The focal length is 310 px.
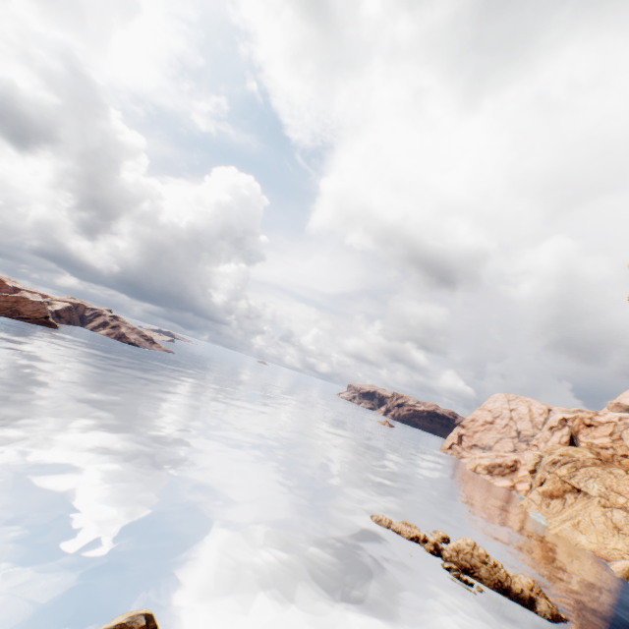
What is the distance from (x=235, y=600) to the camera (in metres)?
18.1

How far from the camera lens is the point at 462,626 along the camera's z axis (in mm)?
22188

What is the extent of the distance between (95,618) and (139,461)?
18078 millimetres

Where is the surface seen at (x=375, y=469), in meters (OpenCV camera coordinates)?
(11.21, 28.25, 57.41)

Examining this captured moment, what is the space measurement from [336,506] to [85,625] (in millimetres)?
26172

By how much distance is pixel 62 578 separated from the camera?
15.9 m

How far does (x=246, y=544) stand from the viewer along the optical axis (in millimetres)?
23391

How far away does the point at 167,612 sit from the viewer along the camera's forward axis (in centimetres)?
1592

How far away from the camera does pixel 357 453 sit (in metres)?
65.1

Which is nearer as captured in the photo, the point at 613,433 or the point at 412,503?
the point at 412,503

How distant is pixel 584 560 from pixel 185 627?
56.7 m

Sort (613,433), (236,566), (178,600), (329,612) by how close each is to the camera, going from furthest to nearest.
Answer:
(613,433) → (236,566) → (329,612) → (178,600)

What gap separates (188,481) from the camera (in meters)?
30.2

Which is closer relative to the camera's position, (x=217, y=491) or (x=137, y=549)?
(x=137, y=549)

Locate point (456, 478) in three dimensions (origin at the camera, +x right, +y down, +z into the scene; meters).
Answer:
(33.05, 38.08, 73.19)

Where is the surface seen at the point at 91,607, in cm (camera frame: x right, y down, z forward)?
(-1055, 1390, 1491)

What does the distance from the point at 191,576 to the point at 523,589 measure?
28.9 meters

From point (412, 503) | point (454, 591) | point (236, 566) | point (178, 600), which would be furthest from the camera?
point (412, 503)

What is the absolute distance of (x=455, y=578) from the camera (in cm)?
2838

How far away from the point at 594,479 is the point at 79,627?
8127 centimetres

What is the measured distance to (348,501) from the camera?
38.1m

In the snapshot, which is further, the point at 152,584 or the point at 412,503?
the point at 412,503

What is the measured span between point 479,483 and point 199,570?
255 ft
